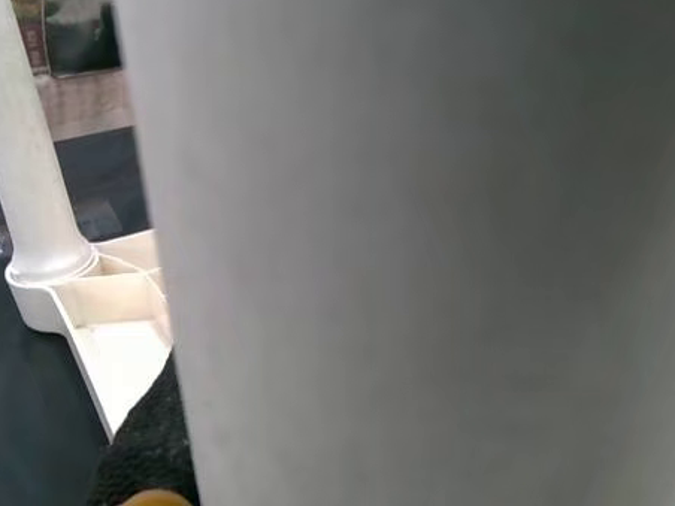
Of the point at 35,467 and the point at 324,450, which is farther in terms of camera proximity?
the point at 35,467

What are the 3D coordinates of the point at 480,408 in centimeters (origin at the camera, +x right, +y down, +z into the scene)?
(1.3, 1.4, 5.4)

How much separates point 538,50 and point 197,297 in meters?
0.037

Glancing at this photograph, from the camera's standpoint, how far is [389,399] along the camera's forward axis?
55 millimetres

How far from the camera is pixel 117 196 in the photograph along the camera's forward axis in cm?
48.9

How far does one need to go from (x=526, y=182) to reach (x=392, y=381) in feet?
0.068

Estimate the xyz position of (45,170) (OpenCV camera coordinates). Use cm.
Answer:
(-15.4, -4.3, 31.1)

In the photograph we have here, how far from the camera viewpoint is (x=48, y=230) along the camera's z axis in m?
0.319

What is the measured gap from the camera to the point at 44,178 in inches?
12.25

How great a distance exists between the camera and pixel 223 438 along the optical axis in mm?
64

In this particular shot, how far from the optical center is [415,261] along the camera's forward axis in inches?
1.92

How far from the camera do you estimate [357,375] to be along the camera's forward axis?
0.054 meters

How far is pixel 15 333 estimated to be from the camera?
0.339 m

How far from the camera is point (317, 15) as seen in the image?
4.5cm

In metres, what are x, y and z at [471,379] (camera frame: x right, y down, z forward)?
(0.012, 0.011, 0.053)

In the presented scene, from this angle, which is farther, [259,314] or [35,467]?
[35,467]

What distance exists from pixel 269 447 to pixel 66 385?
0.277m
